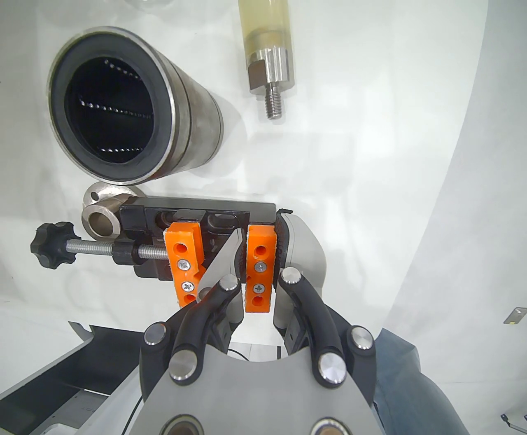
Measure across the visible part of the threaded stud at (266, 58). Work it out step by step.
True span ≈ 2.4 cm
Edges: (245, 60), (292, 56)
Span in pixels = √((292 − 245)² + (60 − 56)²) = 47 px
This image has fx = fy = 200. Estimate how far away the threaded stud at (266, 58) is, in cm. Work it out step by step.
Distance = focal length × true span / span in pixels = 200 × 2.4 / 47 = 10.2 cm
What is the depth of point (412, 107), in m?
0.117
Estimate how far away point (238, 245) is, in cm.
10.7
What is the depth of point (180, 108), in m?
0.069
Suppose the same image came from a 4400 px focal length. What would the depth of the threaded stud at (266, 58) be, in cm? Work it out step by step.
Distance = focal length × true span / span in pixels = 4400 × 2.4 / 47 = 224.7 cm
